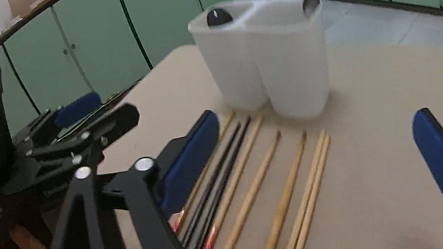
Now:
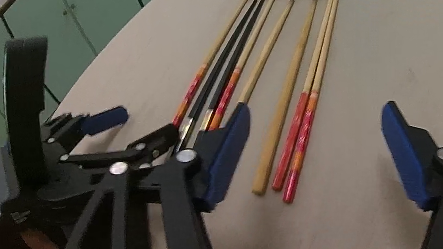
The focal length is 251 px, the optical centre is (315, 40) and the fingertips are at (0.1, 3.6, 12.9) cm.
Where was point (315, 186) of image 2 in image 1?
out of view
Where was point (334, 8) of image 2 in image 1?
[323, 157]
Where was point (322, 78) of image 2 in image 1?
out of view
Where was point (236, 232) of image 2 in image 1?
out of view
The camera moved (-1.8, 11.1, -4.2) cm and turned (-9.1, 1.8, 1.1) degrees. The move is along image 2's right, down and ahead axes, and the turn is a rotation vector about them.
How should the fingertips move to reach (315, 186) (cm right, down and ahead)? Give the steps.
Match in image 1: out of view, so can't triangulate
Estimated depth ~ 13.1 cm
Right of the camera ~ 0.0 cm
Down from the camera ~ 8.6 cm
From the fingertips = (right, down, depth) - fingertips = (0.0, 8.6, 13.1) - (0.1, 3.6, 12.9) = (-0.1, 5.0, 0.2) cm
Is that point where the fingertips would close? no
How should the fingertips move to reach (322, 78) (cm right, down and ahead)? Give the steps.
Match in image 1: out of view, so can't triangulate
Estimated depth ~ 19.9 cm
Right of the camera = (x - centre x) * depth / focal length = (322 - 315) * 19.9 / 251 = 0.6 cm
Down from the camera = (y - centre y) * depth / focal length = (78 - 40) * 19.9 / 251 = 3.0 cm
From the fingertips = (right, down, depth) - fingertips = (0.6, 3.0, 19.9) - (0.1, 3.6, 12.9) = (0.5, -0.6, 7.0) cm
Is that point where the fingertips would close? no
